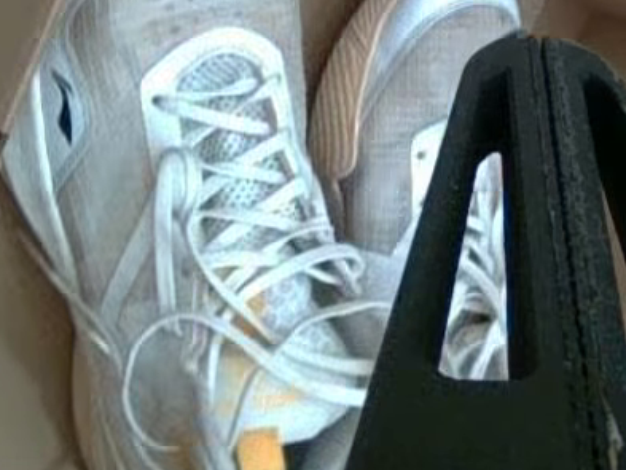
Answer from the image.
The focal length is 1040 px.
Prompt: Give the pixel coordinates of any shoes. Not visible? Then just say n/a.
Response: (x=191, y=166)

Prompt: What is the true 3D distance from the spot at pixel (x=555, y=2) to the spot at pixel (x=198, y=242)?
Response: About 22.6 cm, straight-line.

